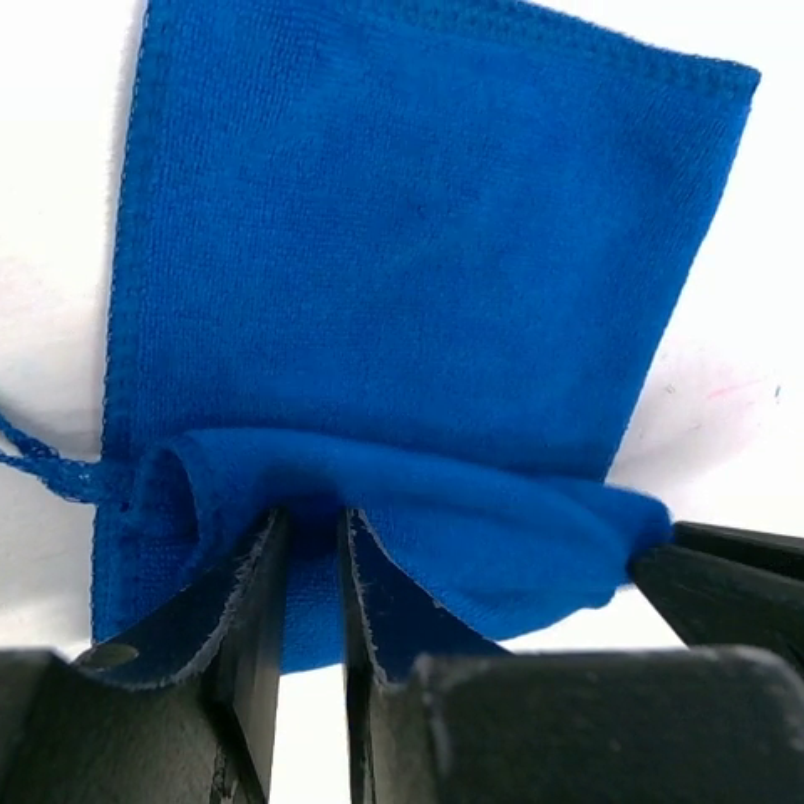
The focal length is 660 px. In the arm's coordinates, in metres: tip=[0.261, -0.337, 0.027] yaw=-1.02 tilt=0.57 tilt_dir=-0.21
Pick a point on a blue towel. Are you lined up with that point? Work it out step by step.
Blue towel: pixel (412, 221)
Where the gripper would land: (314, 515)
Error right in the picture ≈ 0.027 m
Error up in the picture ≈ 0.062 m
Picture right, in the arm's axes = (cos(yaw), sin(yaw)) = (cos(-1.02), sin(-1.02)) = (0.523, -0.852)
Picture up, in the arm's axes = (-sin(yaw), cos(yaw)) = (0.852, 0.523)
Move = error right × picture right + error up × picture up = 0.027 × (0.523, -0.852) + 0.062 × (0.852, 0.523) = (0.067, 0.009) m
Goal = tip + move = (0.261, -0.337) + (0.067, 0.009) = (0.328, -0.328) m
Distance to move = √(0.067² + 0.009²) = 0.068 m
Lined up (within 0.02 m)? 0.068 ≥ 0.02, so no
